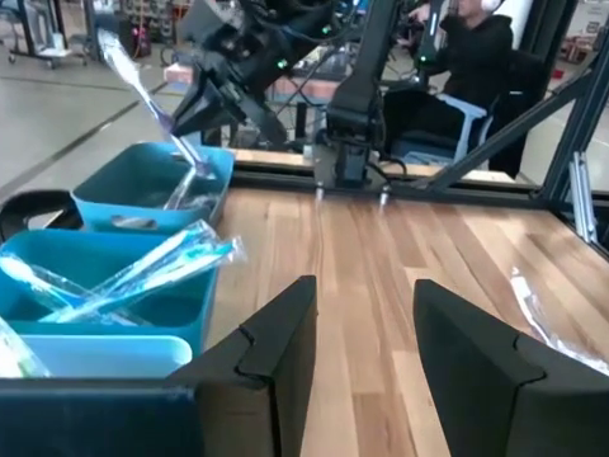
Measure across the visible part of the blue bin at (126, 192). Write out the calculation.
Real size ≈ 19.6 cm
Edges: (79, 185), (226, 189)
Size in the image = sqrt((226 - 79)^2 + (189 - 185)^2) = 147 px
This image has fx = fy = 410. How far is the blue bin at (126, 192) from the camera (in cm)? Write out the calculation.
Depth = focal length * real size / size in the image = 410 * 19.6 / 147 = 54.7 cm
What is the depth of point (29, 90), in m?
4.38
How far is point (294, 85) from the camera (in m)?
1.62
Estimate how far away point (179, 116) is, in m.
0.44
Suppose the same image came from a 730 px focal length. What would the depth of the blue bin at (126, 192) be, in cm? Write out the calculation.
Depth = focal length * real size / size in the image = 730 * 19.6 / 147 = 97.3 cm
